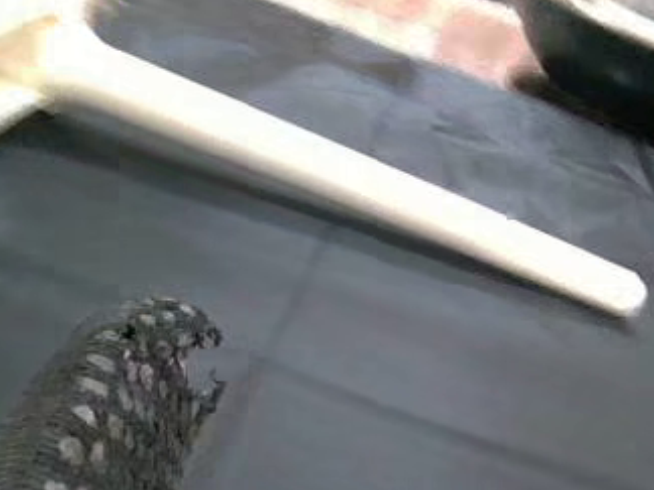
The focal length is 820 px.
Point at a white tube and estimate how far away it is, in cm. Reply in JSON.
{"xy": [79, 69], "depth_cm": 45.3}
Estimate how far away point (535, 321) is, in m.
0.454
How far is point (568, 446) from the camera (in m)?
0.367
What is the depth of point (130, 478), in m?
0.075
